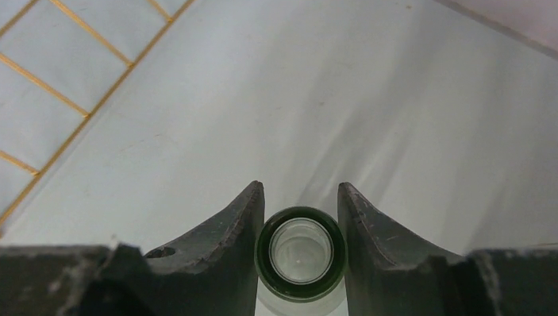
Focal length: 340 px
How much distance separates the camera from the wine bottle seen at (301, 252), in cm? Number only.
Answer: 11.3
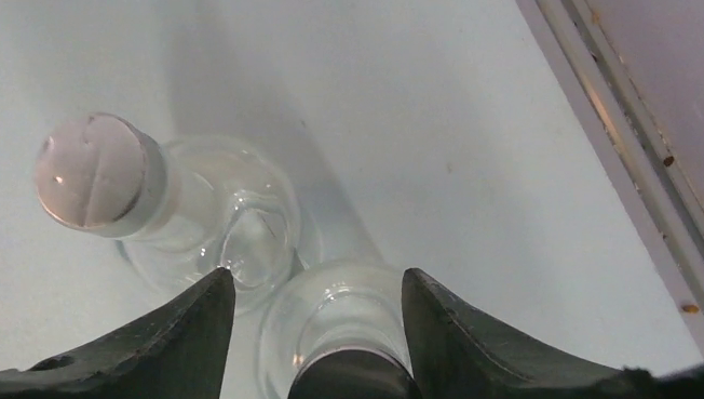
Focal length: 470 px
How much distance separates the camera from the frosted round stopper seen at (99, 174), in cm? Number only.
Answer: 12.0
